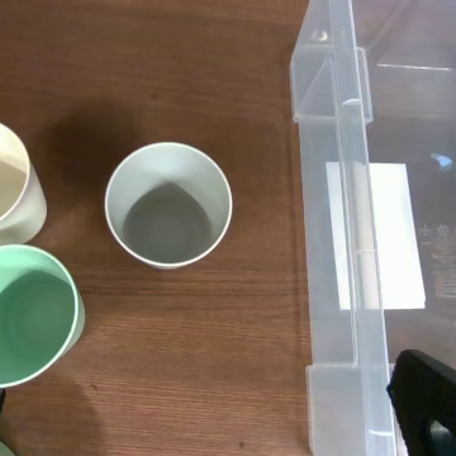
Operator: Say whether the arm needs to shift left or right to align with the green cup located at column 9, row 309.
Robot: Easy: left.
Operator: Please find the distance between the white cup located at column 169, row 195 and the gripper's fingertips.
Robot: 9.3 inches in a straight line.
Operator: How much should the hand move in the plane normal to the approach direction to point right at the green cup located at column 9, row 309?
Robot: Go 5.4 inches left and 4.4 inches down.
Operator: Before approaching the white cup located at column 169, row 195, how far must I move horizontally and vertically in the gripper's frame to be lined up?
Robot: Go 0.9 inches left and 1.8 inches down.
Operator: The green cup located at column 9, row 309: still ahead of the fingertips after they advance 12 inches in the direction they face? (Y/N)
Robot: N.
